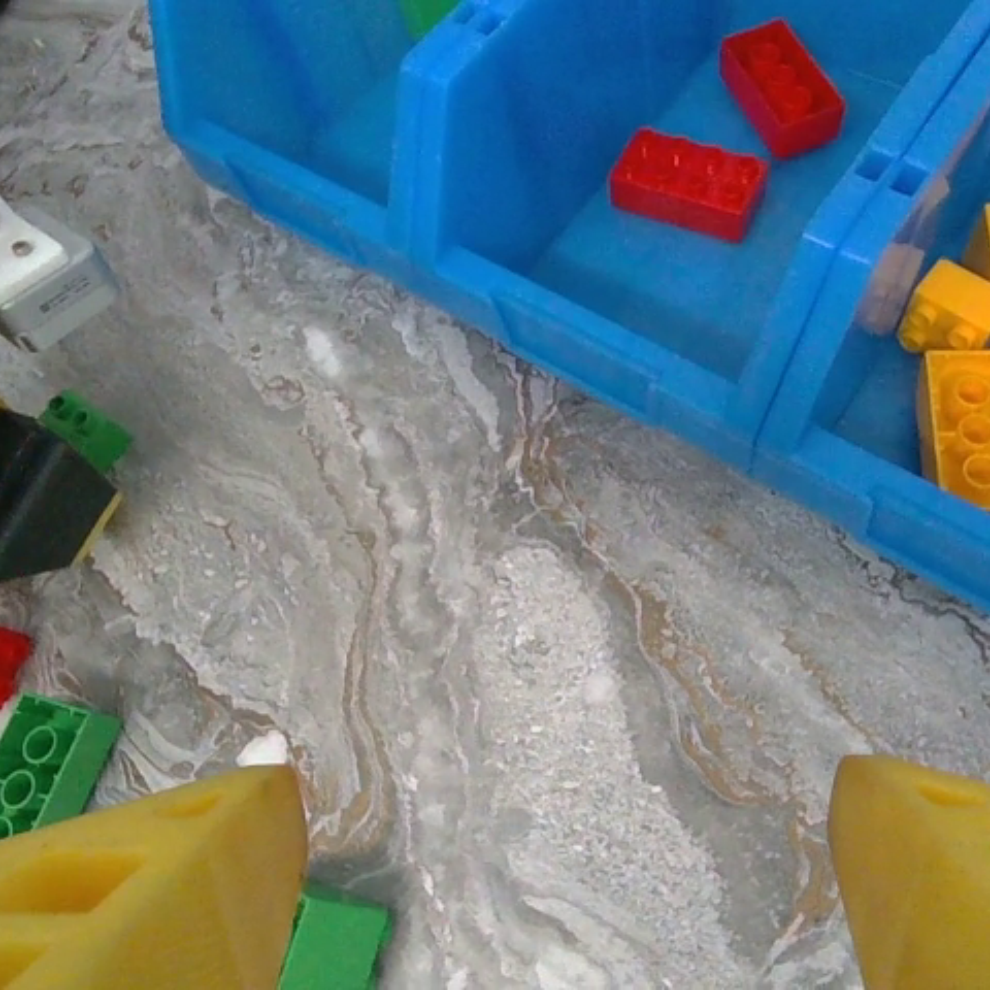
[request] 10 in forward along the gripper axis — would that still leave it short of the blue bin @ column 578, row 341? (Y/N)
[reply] N
